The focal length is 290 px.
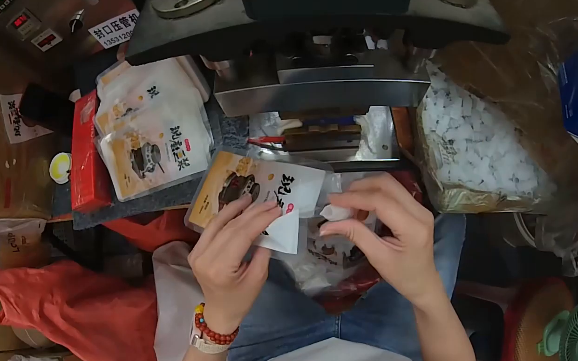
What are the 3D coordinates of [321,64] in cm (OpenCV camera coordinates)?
(2.9, -10.0, 23.0)

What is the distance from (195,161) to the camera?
0.424m

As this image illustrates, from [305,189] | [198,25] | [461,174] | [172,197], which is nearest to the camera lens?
[198,25]

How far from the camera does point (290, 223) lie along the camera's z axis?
255mm

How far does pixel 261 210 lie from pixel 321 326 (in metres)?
0.318

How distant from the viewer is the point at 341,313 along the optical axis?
49.6cm

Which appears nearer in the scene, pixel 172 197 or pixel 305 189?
pixel 305 189

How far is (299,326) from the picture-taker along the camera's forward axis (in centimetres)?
46.7

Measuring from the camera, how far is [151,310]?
0.786 m

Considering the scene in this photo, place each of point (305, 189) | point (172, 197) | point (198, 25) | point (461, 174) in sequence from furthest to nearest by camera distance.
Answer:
point (172, 197) → point (461, 174) → point (305, 189) → point (198, 25)

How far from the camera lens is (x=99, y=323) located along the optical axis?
483 millimetres

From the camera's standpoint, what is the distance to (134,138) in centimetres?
42.6

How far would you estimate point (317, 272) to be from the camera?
1.771 feet

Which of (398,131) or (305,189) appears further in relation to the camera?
(398,131)

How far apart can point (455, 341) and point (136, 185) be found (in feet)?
1.661

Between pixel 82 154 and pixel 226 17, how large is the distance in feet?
1.343

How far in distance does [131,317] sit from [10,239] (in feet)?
1.372

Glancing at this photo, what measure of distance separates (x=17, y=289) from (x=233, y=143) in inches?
19.03

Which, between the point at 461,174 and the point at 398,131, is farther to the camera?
the point at 398,131

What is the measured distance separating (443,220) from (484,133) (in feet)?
0.809

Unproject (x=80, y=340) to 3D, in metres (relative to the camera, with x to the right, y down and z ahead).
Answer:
(-0.421, 0.307, 0.395)

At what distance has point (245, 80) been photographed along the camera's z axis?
0.256 m

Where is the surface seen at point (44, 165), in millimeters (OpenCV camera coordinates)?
(-490, -54, 428)
